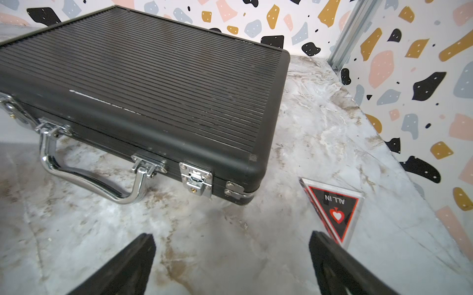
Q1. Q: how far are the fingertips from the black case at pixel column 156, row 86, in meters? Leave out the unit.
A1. 0.139

